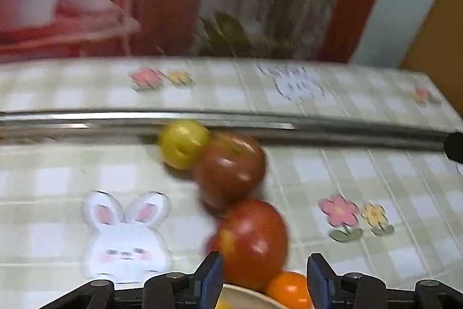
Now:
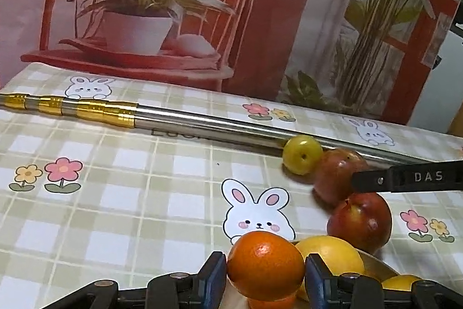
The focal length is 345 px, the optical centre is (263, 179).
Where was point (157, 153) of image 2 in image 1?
[21, 170]
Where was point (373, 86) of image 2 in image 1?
[308, 17]
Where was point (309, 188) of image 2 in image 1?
[195, 187]
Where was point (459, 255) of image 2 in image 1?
[397, 252]
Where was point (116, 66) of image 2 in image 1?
[11, 44]
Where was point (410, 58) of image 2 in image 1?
out of view
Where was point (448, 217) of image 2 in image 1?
[387, 197]
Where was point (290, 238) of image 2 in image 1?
[164, 267]
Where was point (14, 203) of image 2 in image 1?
out of view
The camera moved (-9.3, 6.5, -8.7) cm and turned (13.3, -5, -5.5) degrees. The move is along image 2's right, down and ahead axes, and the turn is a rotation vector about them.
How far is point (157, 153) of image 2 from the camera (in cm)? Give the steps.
Match in image 1: (21, 170)
Lens distortion: too large to triangulate
Depth: about 37.9 cm
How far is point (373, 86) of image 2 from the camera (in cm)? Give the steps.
Match in image 1: (308, 17)
Lens distortion: too large to triangulate
Depth: about 79.9 cm
